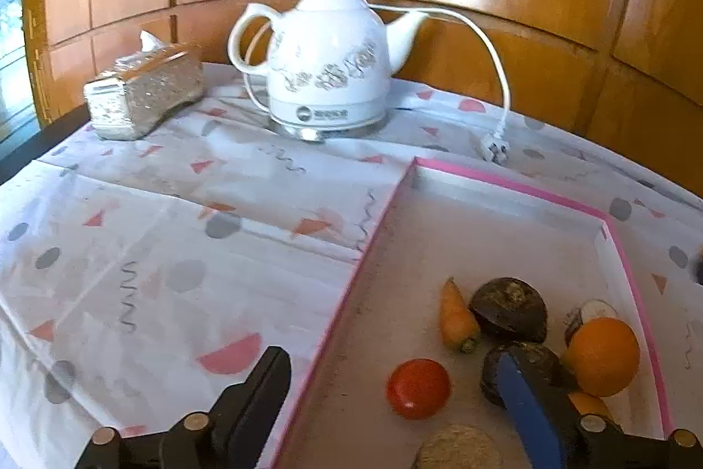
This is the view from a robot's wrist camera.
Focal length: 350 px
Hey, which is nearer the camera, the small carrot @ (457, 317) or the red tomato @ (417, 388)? red tomato
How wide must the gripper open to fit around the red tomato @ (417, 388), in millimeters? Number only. 29
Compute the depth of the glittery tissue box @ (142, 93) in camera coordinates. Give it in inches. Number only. 12.9
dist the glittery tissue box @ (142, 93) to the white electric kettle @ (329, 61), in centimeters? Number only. 26.4
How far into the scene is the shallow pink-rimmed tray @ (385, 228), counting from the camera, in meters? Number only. 0.228
